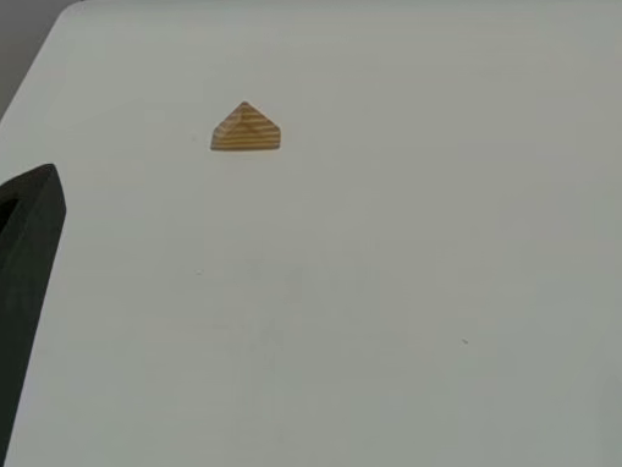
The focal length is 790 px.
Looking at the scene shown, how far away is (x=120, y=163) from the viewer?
536 millimetres

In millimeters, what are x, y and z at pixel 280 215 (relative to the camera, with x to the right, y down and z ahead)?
(-19, -11, 491)

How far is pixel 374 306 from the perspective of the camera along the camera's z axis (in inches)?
17.07

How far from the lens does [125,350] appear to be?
41.4cm

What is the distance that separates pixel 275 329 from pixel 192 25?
1.170 feet

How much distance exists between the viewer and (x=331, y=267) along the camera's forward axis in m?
0.458

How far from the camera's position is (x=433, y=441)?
14.52 inches

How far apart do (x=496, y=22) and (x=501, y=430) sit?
41.2cm

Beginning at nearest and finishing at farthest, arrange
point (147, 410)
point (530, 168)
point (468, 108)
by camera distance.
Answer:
point (147, 410)
point (530, 168)
point (468, 108)

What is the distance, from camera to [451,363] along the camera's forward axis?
403 millimetres

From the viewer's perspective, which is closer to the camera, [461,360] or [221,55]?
[461,360]

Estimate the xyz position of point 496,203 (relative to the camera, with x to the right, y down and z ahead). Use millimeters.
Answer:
(117, -19, 496)

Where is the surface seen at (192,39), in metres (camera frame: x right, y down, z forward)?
(-0.100, -0.163, 0.662)

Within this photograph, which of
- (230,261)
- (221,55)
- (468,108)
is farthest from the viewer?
(221,55)

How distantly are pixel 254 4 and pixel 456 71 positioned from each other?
207mm

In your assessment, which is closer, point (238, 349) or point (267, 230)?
point (238, 349)

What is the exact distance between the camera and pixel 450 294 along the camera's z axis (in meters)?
0.439

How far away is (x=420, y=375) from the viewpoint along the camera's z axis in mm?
397

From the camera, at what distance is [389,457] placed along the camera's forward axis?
364 millimetres

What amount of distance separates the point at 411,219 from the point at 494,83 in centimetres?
17.5

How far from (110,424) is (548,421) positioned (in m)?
0.209

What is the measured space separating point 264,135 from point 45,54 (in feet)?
0.740

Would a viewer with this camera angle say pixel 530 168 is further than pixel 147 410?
Yes
